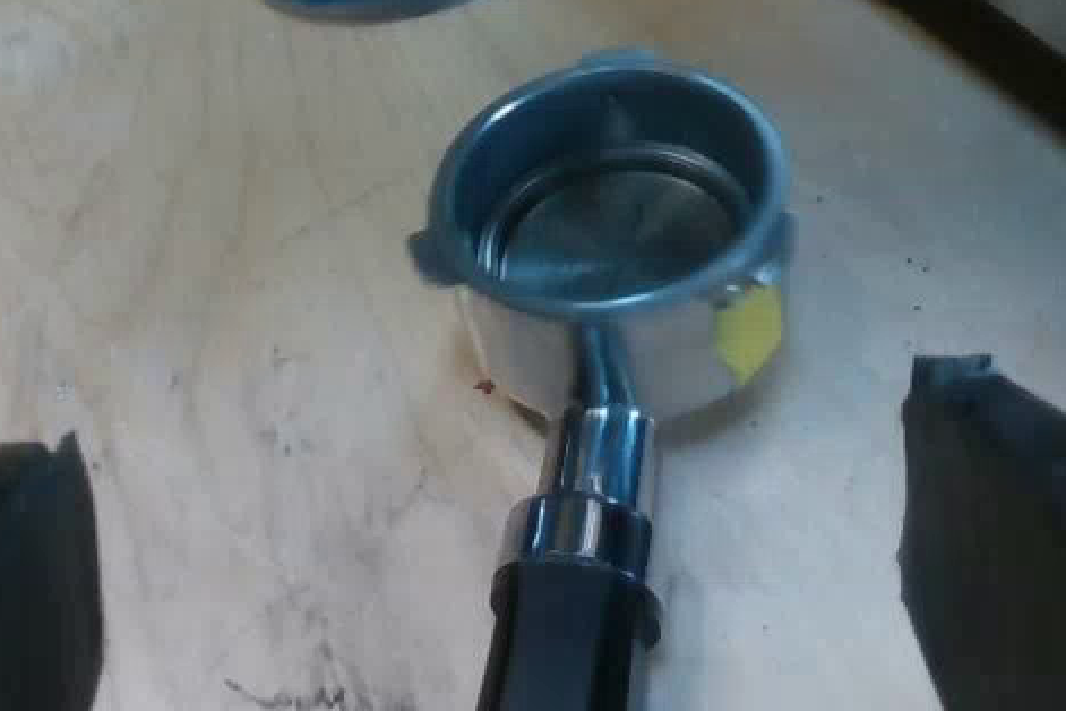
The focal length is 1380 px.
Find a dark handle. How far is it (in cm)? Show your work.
Location: (578, 626)
Endpoints: (494, 631), (644, 650)
Size in pixels = √((644 − 494)² + (650 − 631)²) = 151 px
True size ≈ 2.2 cm
Distance from the camera = focal length × true size ÷ size in pixels = 1380 × 2.2 ÷ 151 = 20.1 cm
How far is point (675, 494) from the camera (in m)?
0.235
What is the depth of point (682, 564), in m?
0.227
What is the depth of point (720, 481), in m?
0.236
